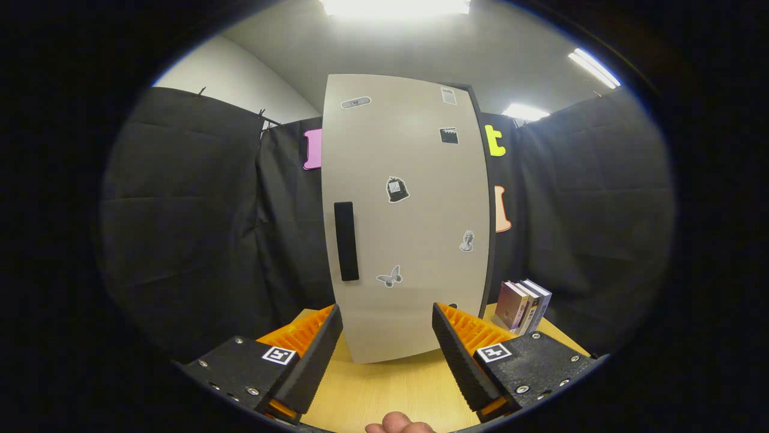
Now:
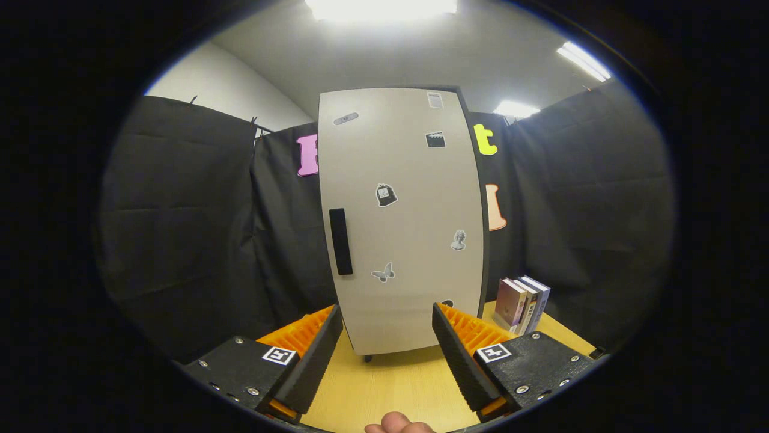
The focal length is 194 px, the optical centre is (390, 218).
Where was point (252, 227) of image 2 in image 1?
[255, 219]
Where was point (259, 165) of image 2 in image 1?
[268, 152]
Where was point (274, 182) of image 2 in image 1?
[285, 171]
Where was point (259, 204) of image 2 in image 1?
[266, 195]
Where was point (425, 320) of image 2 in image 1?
hidden
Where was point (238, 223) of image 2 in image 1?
[241, 216]
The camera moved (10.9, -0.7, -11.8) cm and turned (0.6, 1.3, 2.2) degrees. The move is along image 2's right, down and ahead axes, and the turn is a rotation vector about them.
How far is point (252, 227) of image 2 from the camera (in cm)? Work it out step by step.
Match in image 1: (255, 219)
Lens distortion: too large to triangulate
Depth by eye ≈ 103.5 cm
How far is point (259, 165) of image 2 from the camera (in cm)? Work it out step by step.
Match in image 1: (268, 152)
Lens distortion: too large to triangulate
Depth by eye ≈ 102.7 cm
